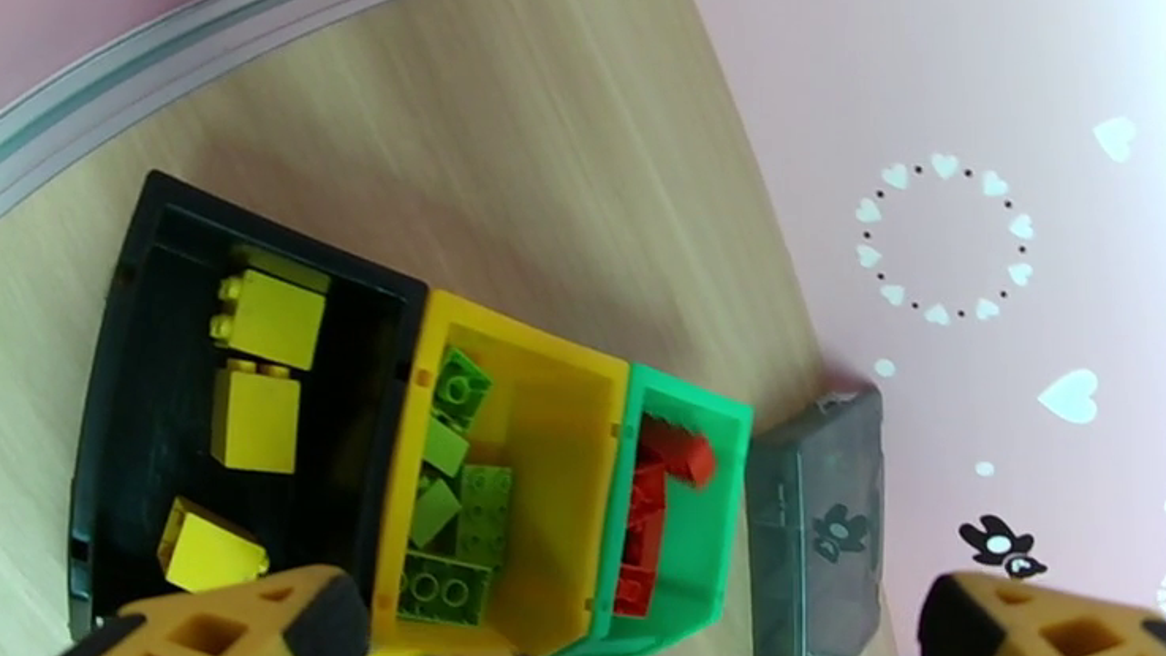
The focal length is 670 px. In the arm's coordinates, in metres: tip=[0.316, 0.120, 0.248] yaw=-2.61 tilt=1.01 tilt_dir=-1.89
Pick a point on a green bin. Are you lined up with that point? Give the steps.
Green bin: at (722, 525)
Where the gripper would land if lowered vertically: (239, 449)
Error right in the image ≈ 0.274 m
Error up in the image ≈ -0.063 m
Image right, in the arm's axes = (cos(yaw), sin(yaw)) = (cos(-2.61), sin(-2.61)) = (-0.862, -0.507)
Image up, in the arm's axes = (-sin(yaw), cos(yaw)) = (0.507, -0.862)
Move = error right × image right + error up × image up = 0.274 × (-0.862, -0.507) + (-0.063) × (0.507, -0.862) = (-0.268, -0.085) m
Target = tip + move = (0.316, 0.120) + (-0.268, -0.085) = (0.048, 0.035) m
Distance to move = √((-0.268)² + (-0.085)²) = 0.281 m
Lined up (within 0.02 m)? 0.281 ≥ 0.02, so no
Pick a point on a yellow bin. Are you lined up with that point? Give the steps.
Yellow bin: at (545, 430)
Where the gripper would land if lowered vertically: (239, 449)
Error right in the image ≈ 0.165 m
Error up in the image ≈ 0.002 m
Image right, in the arm's axes = (cos(yaw), sin(yaw)) = (cos(-2.61), sin(-2.61)) = (-0.862, -0.507)
Image up, in the arm's axes = (-sin(yaw), cos(yaw)) = (0.507, -0.862)
Move = error right × image right + error up × image up = 0.165 × (-0.862, -0.507) + 0.002 × (0.507, -0.862) = (-0.141, -0.085) m
Target = tip + move = (0.316, 0.120) + (-0.141, -0.085) = (0.175, 0.035) m
Distance to move = √((-0.141)² + (-0.085)²) = 0.165 m
Lined up (within 0.02 m)? 0.165 ≥ 0.02, so no
